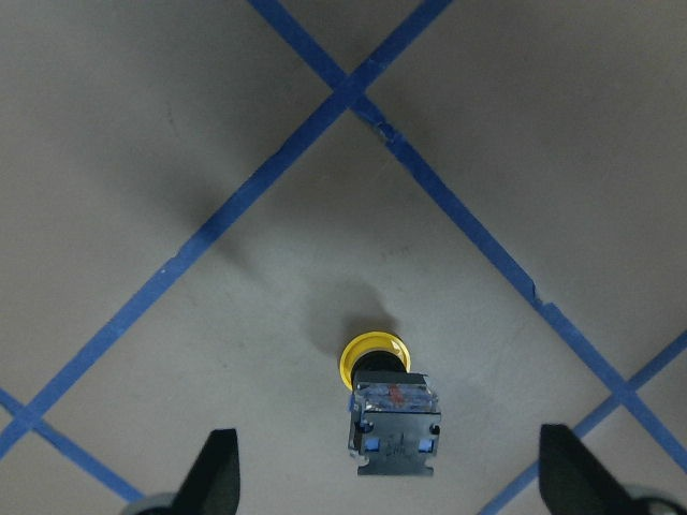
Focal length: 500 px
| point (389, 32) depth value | 22.1 cm |
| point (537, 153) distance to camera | 23.6 cm |
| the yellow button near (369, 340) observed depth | 25.3 cm |
